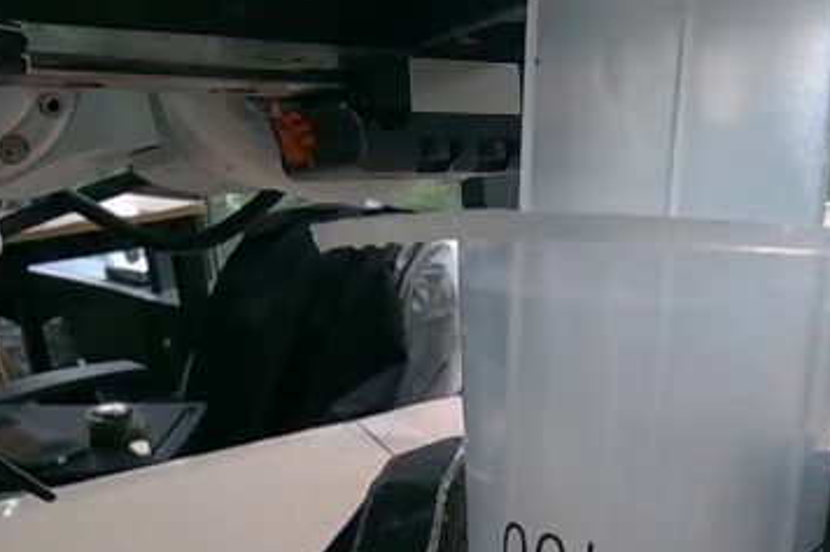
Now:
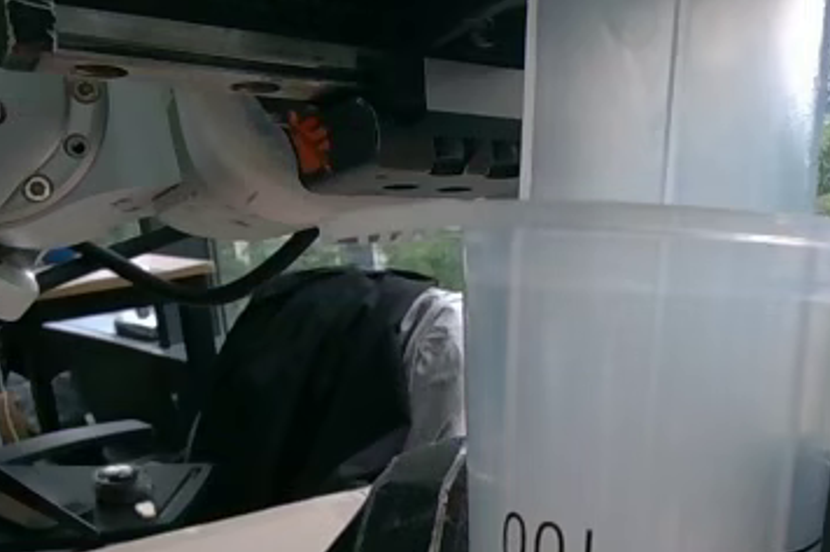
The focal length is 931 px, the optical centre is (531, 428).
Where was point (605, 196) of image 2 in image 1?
moved
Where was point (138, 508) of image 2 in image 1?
[133, 447]
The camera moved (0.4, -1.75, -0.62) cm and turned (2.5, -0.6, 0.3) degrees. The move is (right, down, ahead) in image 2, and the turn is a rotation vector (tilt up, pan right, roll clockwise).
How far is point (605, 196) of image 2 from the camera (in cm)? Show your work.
Same point in image 1: it moved, so can't triangulate
Depth: about 7.5 cm
